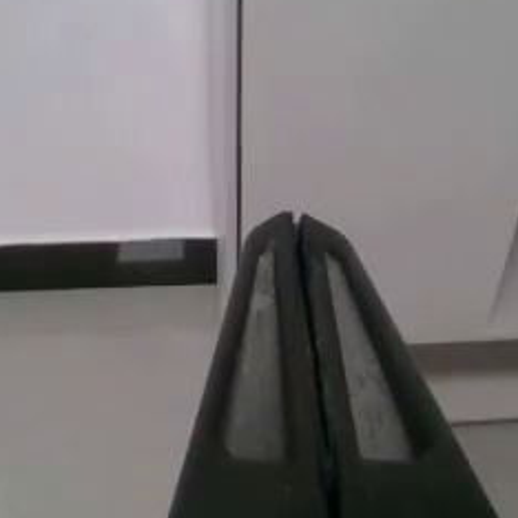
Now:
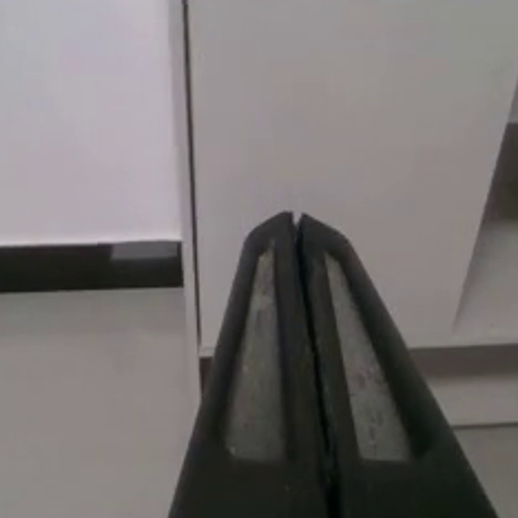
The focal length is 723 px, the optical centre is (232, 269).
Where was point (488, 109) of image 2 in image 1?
out of view
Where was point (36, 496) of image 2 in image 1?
[73, 490]
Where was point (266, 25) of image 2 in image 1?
[316, 23]
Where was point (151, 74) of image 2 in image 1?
[185, 72]
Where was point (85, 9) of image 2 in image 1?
[121, 9]
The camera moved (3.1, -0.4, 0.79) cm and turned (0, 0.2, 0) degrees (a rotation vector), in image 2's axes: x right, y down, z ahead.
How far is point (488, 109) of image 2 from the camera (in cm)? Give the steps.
In image 1: out of view, so can't triangulate
Estimated depth ~ 51.7 cm
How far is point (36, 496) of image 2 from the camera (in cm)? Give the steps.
In image 1: (73, 490)
Lens distortion: small
Without the rotation = (73, 490) rotated by (0, -0.2, 0) degrees = (70, 490)
Parallax in x = 70 - 36 = 34 px
Pixels from centre = 70 - 232 = -162 px
Depth = (focal length * move right - pixels from centre * move ahead) / parallax = (723 * 3.1 - (-162) * 0.79) / 34 = (2241.3 - (-127.98)) / 34 = 2369.28 / 34 = 69.7 cm
